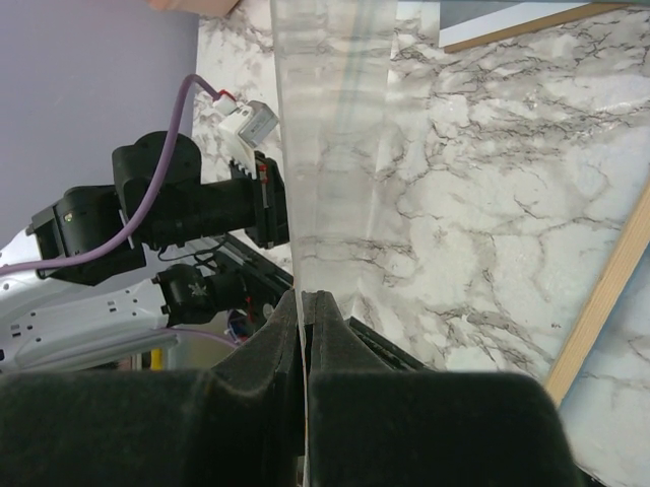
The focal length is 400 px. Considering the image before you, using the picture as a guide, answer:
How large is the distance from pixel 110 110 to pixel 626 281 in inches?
30.97

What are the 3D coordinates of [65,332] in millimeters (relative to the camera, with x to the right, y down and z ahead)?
(-323, 107, 485)

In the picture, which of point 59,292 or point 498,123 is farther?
point 59,292

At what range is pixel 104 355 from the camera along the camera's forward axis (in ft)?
1.778

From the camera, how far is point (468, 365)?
0.394m

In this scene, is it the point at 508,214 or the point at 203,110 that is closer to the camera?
the point at 508,214

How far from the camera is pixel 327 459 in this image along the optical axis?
1.16 inches

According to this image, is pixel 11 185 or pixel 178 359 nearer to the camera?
pixel 11 185

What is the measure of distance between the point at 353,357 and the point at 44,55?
772 mm

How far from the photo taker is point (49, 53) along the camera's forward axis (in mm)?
622

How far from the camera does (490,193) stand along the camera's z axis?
360 mm

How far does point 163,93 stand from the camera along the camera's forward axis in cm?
75.5

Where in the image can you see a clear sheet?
[329,132]

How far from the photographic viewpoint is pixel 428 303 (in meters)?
0.421

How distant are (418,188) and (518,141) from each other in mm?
106

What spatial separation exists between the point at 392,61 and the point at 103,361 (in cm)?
54.2

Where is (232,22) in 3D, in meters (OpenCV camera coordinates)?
(-0.152, -0.353, 0.627)

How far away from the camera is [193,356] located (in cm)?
86.5
